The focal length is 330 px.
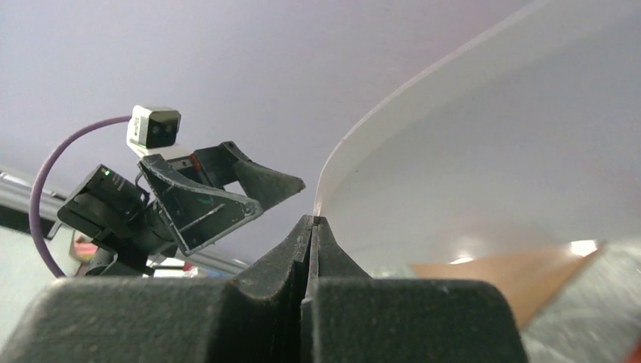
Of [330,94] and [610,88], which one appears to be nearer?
[610,88]

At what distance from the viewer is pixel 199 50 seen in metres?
0.537

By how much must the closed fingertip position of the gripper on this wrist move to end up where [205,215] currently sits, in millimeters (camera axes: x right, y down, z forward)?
(-106, 14, 153)

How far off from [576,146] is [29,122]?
2.593 feet

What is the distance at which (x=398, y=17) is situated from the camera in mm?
533

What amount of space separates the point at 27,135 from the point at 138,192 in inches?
16.53

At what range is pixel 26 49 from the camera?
0.516 metres

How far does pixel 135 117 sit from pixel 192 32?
251 millimetres

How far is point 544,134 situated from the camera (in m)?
0.124

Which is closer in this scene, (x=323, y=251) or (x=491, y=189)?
(x=323, y=251)

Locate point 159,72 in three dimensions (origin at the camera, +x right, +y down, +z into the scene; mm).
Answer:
(-285, -182, 555)

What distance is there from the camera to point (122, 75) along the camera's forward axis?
21.70 inches

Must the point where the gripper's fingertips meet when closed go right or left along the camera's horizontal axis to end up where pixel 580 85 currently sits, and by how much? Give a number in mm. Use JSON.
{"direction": "right", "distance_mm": 95}

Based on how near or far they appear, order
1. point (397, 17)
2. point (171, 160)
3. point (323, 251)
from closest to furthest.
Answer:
1. point (323, 251)
2. point (171, 160)
3. point (397, 17)

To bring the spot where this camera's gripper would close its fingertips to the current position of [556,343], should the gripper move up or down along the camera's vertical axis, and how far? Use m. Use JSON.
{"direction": "down", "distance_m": 0.168}

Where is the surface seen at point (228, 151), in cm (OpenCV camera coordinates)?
(-11.9, -3.5, 39.9)

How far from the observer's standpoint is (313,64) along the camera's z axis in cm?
57.0

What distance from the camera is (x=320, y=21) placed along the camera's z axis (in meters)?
0.524

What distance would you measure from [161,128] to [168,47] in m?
0.257

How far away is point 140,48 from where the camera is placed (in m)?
0.526

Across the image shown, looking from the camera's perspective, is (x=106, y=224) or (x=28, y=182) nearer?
(x=106, y=224)

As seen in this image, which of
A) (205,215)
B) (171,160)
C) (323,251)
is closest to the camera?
(323,251)

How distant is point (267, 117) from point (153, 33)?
22.7cm

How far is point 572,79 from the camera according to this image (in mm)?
113

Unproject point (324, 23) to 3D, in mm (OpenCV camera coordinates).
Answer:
(-3, -253, 527)

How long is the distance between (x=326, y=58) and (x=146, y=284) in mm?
575

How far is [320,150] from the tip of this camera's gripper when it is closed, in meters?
0.548
